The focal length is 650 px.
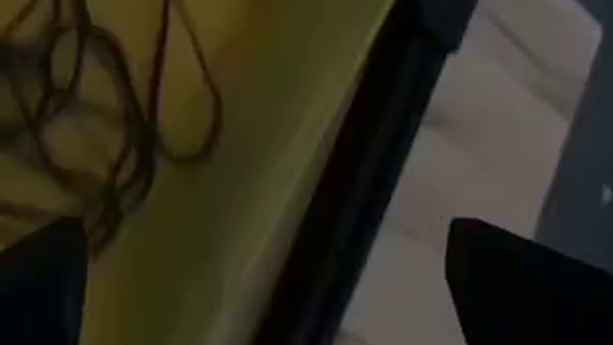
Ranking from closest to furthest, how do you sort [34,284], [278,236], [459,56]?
[34,284]
[278,236]
[459,56]

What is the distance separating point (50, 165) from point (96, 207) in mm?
20

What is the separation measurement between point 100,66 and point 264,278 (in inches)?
3.90

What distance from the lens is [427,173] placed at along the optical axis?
289mm

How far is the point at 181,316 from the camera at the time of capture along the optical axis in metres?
0.177

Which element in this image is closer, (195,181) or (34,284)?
(34,284)

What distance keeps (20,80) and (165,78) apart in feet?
0.153

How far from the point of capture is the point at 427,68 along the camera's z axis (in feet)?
0.836

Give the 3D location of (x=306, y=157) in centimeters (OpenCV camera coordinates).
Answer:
(-0.1, -0.4, 18.5)

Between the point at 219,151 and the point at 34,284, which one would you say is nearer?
the point at 34,284

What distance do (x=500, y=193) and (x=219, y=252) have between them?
180mm

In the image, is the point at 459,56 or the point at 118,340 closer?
the point at 118,340

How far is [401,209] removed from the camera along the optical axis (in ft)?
0.921

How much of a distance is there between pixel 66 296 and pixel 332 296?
0.167 metres

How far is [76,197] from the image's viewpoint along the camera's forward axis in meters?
0.195

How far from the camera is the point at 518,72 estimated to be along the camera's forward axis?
1.047ft

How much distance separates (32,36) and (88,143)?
37 millimetres

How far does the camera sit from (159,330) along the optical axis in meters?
0.185

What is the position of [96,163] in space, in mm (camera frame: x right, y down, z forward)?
(-67, -3, 197)

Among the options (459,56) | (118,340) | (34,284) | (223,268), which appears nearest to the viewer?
(34,284)

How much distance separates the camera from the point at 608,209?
1.842m

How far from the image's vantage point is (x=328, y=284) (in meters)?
0.247

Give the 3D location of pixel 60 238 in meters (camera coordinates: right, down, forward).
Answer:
(-0.036, 0.010, 0.091)
